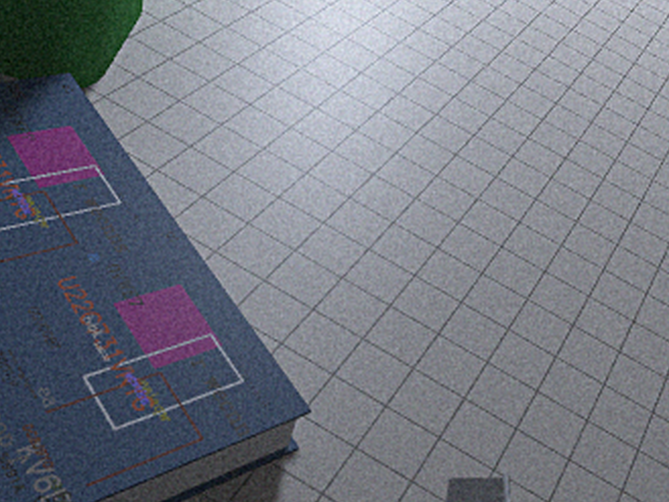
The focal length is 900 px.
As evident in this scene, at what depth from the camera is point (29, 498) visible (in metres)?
0.167

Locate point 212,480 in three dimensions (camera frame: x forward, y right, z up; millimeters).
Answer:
(193, -26, -49)

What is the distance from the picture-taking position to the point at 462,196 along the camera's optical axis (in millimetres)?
285

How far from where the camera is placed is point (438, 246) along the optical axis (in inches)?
10.42

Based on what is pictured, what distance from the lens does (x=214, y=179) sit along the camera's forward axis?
0.264m

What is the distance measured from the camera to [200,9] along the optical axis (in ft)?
1.071

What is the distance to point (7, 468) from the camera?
0.171 meters

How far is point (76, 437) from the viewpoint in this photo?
0.178 m

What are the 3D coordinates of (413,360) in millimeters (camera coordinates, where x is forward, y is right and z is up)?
(231, 20, -28)

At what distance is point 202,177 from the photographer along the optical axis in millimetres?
264

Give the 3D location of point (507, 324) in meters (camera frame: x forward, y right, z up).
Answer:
(0.248, 0.048, -0.020)

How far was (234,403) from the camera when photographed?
191 mm
